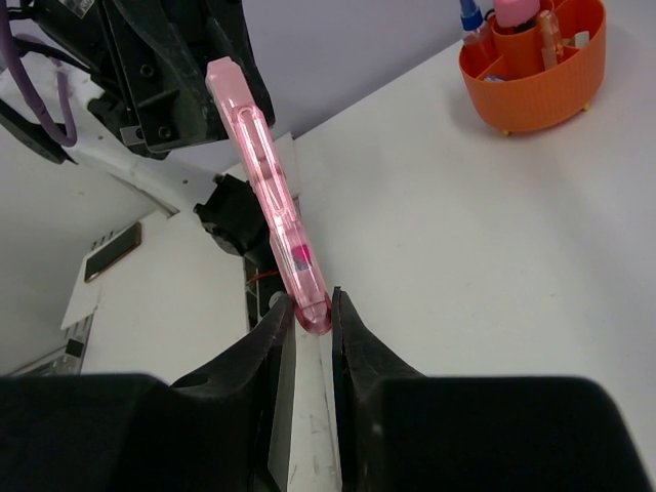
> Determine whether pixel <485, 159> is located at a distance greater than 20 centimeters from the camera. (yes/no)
Yes.
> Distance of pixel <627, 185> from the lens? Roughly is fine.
40 centimeters.
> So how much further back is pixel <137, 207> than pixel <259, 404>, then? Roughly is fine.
83 centimeters.
